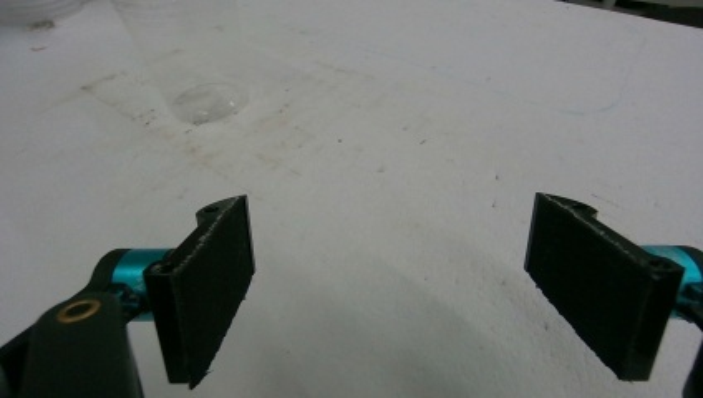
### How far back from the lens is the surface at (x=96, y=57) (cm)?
26.9 centimeters.

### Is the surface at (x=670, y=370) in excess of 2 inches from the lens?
Yes.

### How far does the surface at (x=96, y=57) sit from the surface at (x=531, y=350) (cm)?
33.1 centimeters.

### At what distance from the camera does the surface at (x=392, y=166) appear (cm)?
17.9 centimeters.

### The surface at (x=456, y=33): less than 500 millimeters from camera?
Yes.

